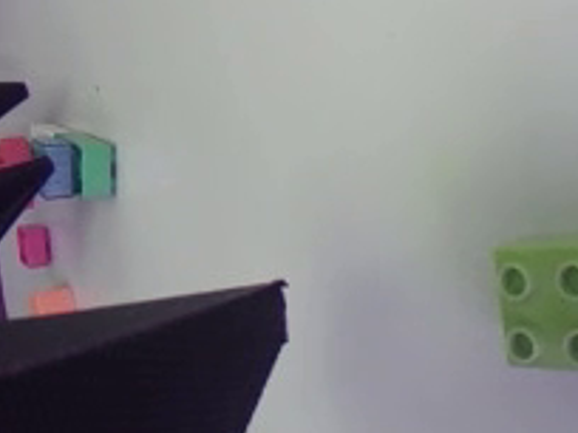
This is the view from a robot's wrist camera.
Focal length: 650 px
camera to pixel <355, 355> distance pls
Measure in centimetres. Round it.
23

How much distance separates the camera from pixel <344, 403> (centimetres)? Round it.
24

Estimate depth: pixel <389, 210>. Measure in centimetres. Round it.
20

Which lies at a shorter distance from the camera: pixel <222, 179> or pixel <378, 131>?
pixel <378, 131>

